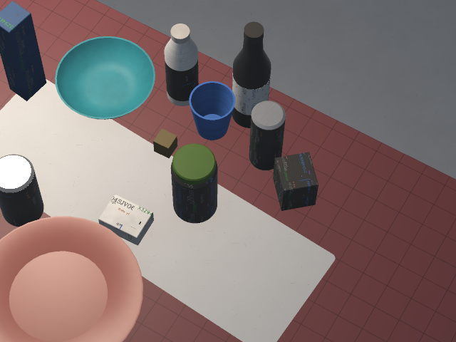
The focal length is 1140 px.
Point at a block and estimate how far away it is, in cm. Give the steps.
Position in the image: (165, 143)
Opposite edges: (160, 153), (170, 132)
Span in pixels = sqrt((170 - 160)^2 + (153 - 132)^2) = 23 px
Physical span ≈ 3.8 cm
Distance = focal length * physical span / span in pixels = 1140 * 3.8 / 23 = 188.3 cm
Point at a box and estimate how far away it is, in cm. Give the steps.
Position in the image: (295, 181)
Opposite edges: (290, 155), (300, 206)
Span in pixels = sqrt((300 - 290)^2 + (206 - 155)^2) = 52 px
Physical span ≈ 8.5 cm
Distance = focal length * physical span / span in pixels = 1140 * 8.5 / 52 = 186.3 cm
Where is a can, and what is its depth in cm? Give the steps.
Position in the image: (266, 134)
Opposite edges: (250, 134), (283, 137)
Span in pixels = sqrt((283 - 250)^2 + (137 - 134)^2) = 33 px
Physical span ≈ 5.1 cm
Distance = focal length * physical span / span in pixels = 1140 * 5.1 / 33 = 176.2 cm
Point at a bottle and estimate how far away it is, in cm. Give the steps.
Position in the image: (250, 75)
Opposite edges: (233, 74), (270, 75)
Span in pixels = sqrt((270 - 233)^2 + (75 - 74)^2) = 37 px
Physical span ≈ 5.8 cm
Distance = focal length * physical span / span in pixels = 1140 * 5.8 / 37 = 178.7 cm
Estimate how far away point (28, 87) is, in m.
1.89
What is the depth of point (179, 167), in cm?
169.6
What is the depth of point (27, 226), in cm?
178.2
